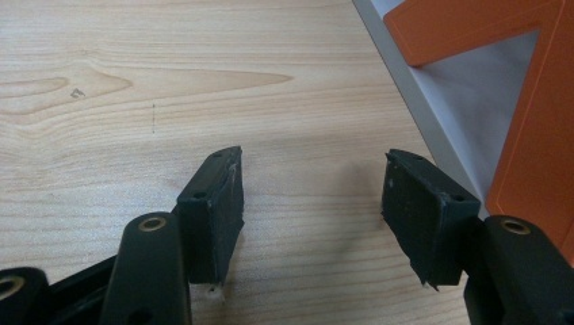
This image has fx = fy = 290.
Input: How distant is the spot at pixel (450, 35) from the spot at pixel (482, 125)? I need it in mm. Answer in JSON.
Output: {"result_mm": 43}
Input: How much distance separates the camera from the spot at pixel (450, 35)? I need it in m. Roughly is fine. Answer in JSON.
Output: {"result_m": 0.12}
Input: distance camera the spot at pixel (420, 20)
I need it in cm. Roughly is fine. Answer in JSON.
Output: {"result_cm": 13}
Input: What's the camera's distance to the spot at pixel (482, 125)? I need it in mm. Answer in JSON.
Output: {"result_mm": 130}
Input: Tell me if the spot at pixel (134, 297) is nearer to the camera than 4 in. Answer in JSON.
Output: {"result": true}
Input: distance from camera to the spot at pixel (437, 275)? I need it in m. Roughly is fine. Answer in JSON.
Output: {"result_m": 0.07}
